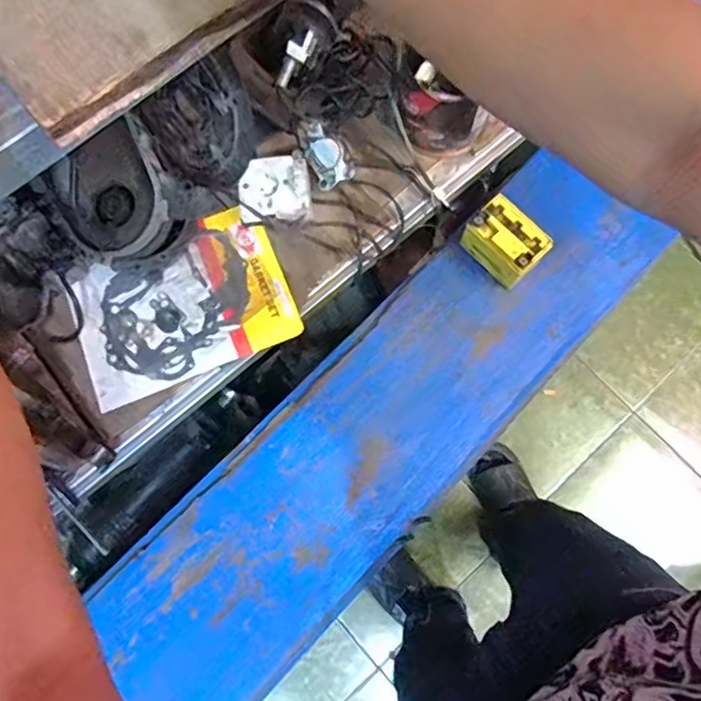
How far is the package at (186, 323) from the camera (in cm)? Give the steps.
Edge pixels: (81, 348), (282, 268)
Physical size ≈ 32.8 cm
Size in the image = √((282 - 81)² + (348 - 268)²) = 216 px
Focal length ≈ 600 px
Distance from the camera = focal length · physical size / size in the image = 600 · 32.8 / 216 = 91.1 cm
